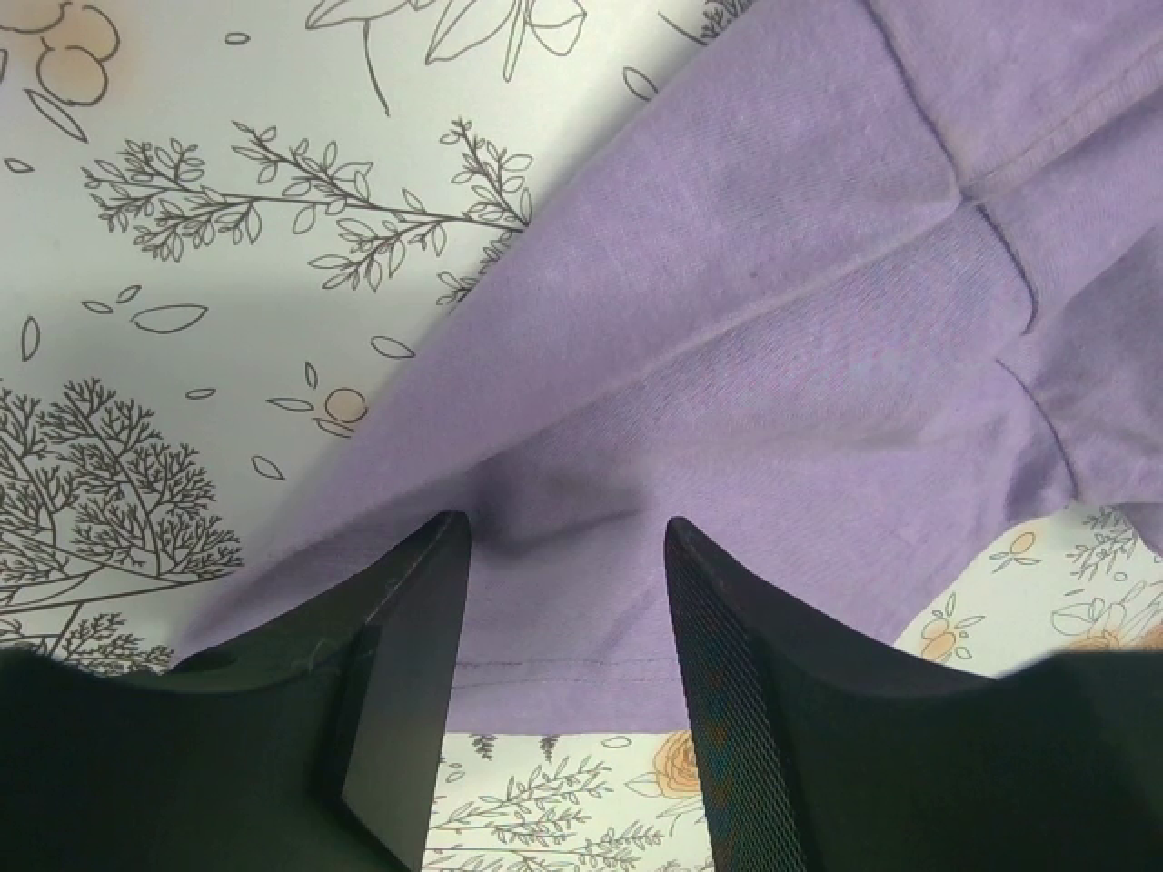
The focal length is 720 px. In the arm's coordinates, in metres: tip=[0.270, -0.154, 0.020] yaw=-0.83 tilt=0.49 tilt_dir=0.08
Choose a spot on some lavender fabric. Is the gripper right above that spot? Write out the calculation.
Lavender fabric: pixel (833, 318)
Going straight down, the gripper lands at: (555, 518)
Offset right in the image ~ 0.053 m
Offset up in the image ~ 0.042 m
Image right, in the arm's axes = (cos(yaw), sin(yaw)) = (cos(-0.83), sin(-0.83)) = (0.675, -0.738)
Image up, in the arm's axes = (-sin(yaw), cos(yaw)) = (0.738, 0.675)
Move = offset right * image right + offset up * image up = 0.053 * (0.675, -0.738) + 0.042 * (0.738, 0.675) = (0.067, -0.011) m
Target = tip + move = (0.270, -0.154) + (0.067, -0.011) = (0.337, -0.165) m
Length of the move = sqrt(0.067**2 + (-0.011)**2) = 0.068 m
Lined up (within 0.02 m)? 0.068 >= 0.02, so no
